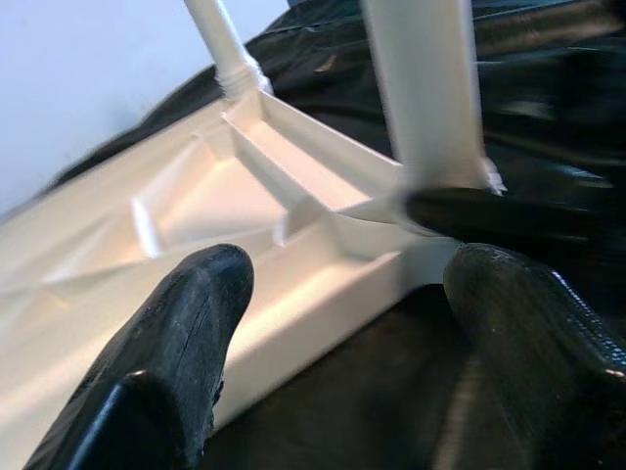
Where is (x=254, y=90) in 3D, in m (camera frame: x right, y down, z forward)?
(-0.067, -0.154, 0.427)

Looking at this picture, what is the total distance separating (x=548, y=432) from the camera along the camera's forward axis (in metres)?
0.067

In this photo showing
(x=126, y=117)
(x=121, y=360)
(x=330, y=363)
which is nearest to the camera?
(x=121, y=360)

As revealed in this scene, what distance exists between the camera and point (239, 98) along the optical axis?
1.402ft

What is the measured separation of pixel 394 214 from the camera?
16.7 centimetres

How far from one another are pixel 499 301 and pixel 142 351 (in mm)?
66

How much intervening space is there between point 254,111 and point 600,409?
41.5 cm

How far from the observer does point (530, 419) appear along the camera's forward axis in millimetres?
70

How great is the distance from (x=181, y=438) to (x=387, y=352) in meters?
0.121

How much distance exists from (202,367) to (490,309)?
58 mm

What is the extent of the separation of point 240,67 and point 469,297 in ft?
1.307

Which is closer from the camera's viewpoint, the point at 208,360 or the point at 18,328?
the point at 208,360

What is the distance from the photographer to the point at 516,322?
0.242ft

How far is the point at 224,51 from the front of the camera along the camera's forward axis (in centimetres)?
41.1

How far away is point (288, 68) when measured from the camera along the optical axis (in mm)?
517

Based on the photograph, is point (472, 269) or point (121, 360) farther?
point (472, 269)

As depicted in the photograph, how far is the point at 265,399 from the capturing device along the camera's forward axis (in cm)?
18.0

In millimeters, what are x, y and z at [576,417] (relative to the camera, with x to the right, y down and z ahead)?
(40, 28, 61)

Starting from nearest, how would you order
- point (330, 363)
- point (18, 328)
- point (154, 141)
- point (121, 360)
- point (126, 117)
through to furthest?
point (121, 360), point (330, 363), point (18, 328), point (154, 141), point (126, 117)

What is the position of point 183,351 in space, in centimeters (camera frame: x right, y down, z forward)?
(-2.2, 1.9, 6.5)

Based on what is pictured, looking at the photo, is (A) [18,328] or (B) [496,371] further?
(A) [18,328]

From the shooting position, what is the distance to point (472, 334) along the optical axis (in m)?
0.091

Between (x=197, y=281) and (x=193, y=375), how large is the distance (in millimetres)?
17
